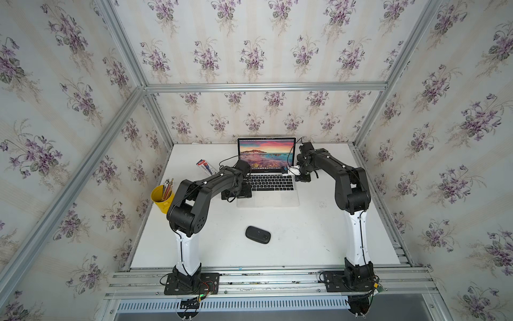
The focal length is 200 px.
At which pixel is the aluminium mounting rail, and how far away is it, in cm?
(121, 285), 75.3 cm
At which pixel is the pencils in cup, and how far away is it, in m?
(167, 187), 0.840 m
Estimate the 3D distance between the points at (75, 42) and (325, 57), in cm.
93.5
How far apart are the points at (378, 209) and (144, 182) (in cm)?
118.4
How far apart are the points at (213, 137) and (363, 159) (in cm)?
94.9
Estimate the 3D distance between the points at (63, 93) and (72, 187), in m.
0.284
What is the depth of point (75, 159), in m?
0.627
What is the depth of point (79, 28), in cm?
63.1
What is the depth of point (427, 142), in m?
0.802
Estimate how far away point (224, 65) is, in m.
0.911
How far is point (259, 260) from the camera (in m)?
0.850
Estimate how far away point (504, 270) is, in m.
0.563
